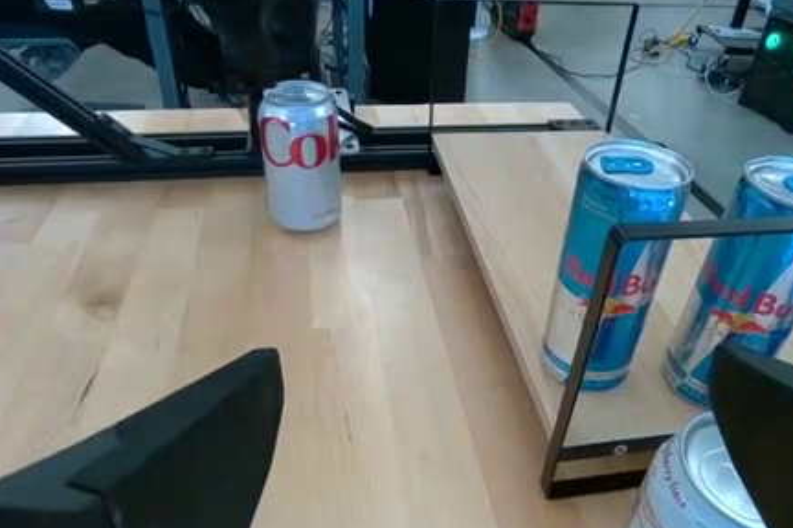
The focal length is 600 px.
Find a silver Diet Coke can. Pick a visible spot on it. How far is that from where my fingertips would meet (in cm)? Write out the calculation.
Where the fingertips would meet: pixel (495, 376), depth ≈ 10.9 cm
Silver Diet Coke can: pixel (298, 109), depth ≈ 47.5 cm
Ahead = object depth − fingertip depth = 47.5 − 10.9 = 36.6 cm
Right of the fingertips ≈ -12.1 cm
Down from the fingertips ≈ -15.0 cm
Distance = √(ahead² + right² + down²) = √(36.6² + (-12.1)² + (-15.0)²) = 41.4 cm
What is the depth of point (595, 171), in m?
0.283
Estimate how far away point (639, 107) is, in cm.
317.6
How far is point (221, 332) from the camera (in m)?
0.434
